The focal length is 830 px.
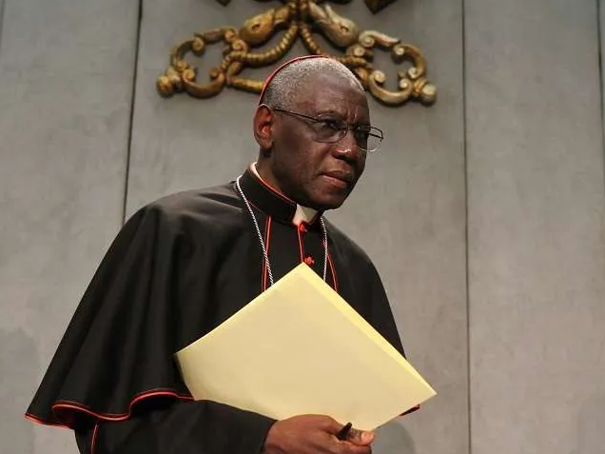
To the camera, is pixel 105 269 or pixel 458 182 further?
pixel 458 182

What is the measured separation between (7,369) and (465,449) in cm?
177

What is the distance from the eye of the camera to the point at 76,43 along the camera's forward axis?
11.4 feet

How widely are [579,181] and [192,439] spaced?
7.90ft

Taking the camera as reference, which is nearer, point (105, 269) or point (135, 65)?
point (105, 269)

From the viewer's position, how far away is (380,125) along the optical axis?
345cm

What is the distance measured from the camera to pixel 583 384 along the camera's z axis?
317cm

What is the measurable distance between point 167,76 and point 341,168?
1805 millimetres

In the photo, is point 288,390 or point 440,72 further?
point 440,72

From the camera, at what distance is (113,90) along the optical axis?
11.2 feet

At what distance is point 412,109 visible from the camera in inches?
136

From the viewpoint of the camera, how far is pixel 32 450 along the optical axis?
10.1 feet

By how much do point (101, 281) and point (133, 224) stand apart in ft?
0.45

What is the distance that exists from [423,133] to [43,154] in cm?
156

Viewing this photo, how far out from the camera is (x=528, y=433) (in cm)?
313

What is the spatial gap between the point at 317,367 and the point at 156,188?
80.2 inches

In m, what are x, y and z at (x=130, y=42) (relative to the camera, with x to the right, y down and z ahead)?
(-0.73, -0.78, 3.49)

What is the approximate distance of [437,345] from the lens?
3.20 meters

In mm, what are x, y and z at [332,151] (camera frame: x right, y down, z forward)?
(65, -163, 1795)

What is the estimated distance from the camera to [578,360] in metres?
3.19

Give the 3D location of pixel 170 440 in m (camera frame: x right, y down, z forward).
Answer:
(-0.23, 0.38, 1.45)
